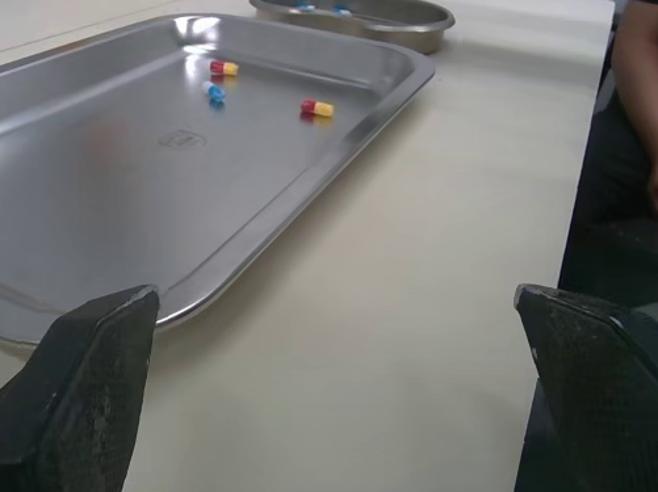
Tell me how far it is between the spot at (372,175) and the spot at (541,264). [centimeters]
About 8.7 cm apart.
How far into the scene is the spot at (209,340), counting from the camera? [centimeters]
15.7 cm or so.
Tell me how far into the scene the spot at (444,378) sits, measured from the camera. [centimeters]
The spot at (444,378) sits about 15.5 cm away.
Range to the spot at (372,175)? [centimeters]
That's 25.1 cm.
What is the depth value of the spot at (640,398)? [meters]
Depth: 0.070 m.
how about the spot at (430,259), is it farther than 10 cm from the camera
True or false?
true
